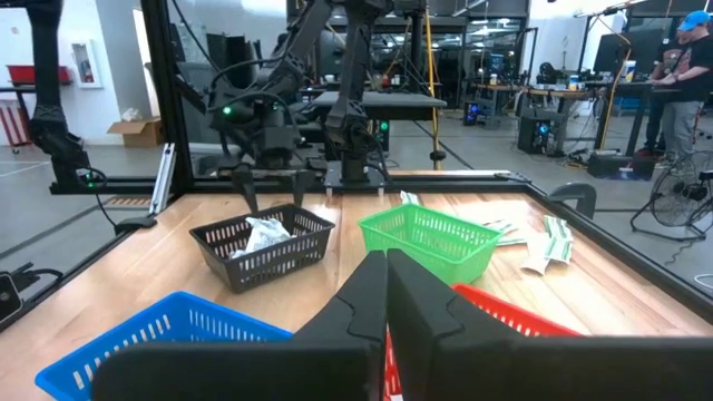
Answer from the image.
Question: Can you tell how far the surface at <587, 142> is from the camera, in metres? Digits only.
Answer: 3.73

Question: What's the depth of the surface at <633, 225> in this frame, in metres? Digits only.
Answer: 2.45

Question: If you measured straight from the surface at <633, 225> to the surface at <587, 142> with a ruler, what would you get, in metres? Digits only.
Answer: 1.59

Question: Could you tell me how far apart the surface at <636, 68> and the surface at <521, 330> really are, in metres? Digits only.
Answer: 4.17

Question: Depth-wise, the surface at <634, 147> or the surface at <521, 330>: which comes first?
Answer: surface at <521, 330>

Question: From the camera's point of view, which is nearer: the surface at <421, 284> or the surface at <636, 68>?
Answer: surface at <421, 284>

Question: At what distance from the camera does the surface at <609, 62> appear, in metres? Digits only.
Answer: 3.39

